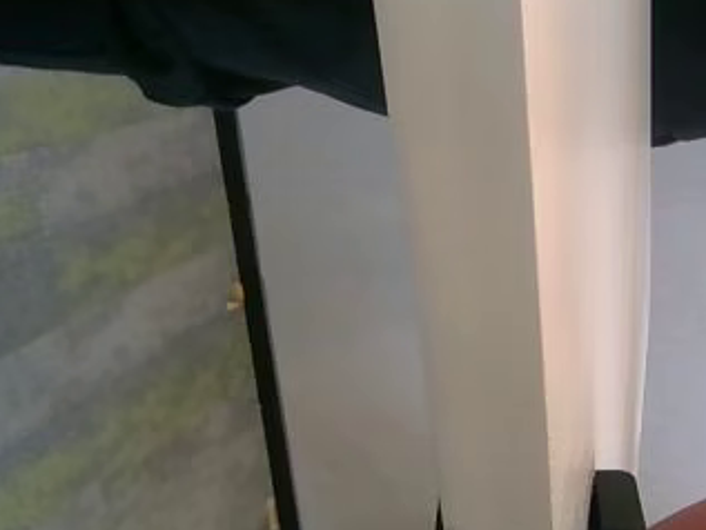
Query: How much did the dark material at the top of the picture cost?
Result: The photo doesn't show what it cost, so I can't tell.
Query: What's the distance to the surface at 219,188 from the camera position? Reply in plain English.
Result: Its depth is about 1.50 metres.
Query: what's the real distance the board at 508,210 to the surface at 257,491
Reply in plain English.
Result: The distance is about 1.60 metres.
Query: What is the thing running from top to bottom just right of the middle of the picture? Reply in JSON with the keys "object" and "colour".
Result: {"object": "upright post or panel", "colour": "off-white"}
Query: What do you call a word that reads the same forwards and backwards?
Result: It's called a palindrome, and "level" is one example.
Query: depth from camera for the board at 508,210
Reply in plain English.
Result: It's about 0.11 metres away.
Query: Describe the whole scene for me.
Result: A wide, pale upright post or panel stands close to the camera, with plain grey surfaces on either side of it. On the left is a blurry surface with streaks of grey and yellowish green, edged by a thin black strip. Dark material hangs across the top of the view, and a small black object sits near the bottom right.
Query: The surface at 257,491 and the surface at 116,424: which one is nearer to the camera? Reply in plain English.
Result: Should be the surface at 116,424.
